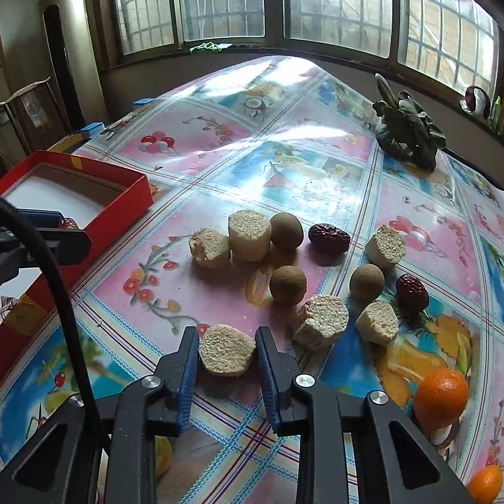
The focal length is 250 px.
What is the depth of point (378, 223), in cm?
17.7
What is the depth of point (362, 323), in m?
0.120
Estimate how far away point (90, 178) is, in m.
0.227
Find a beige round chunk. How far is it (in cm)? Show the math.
Position in the image: (225, 350)
Edge pixels: (200, 342), (250, 361)
Apparent span = sqrt((250 - 200)^2 + (361 - 342)^2) = 53 px
True span: about 2.5 cm
Depth = focal length * true span / apparent span = 250 * 2.5 / 53 = 11.8 cm
